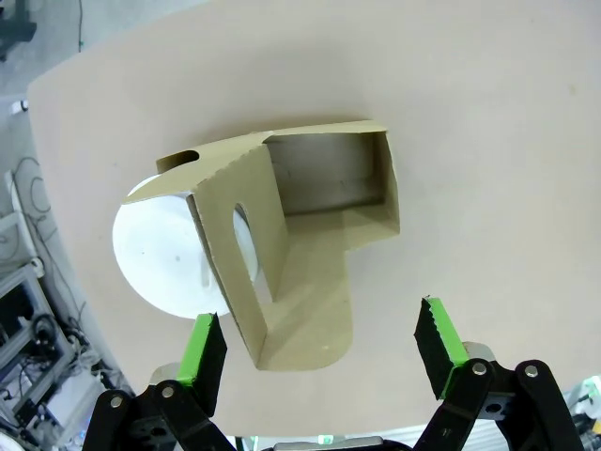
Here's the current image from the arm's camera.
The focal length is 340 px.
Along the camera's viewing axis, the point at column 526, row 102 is 28cm out.
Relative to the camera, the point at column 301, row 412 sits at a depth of 46cm.
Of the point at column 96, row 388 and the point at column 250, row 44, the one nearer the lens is the point at column 250, row 44.
